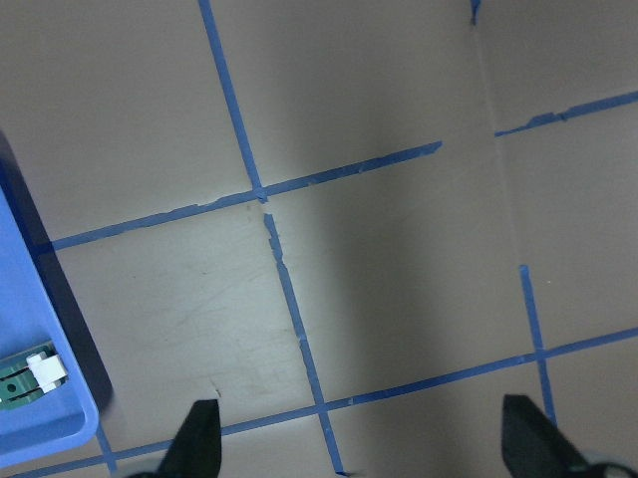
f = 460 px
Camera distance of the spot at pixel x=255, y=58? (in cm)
42.5 cm
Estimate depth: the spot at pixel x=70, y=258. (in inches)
18.0 in
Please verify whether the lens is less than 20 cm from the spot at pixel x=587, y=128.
no
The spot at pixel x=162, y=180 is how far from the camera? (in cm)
44.5 cm
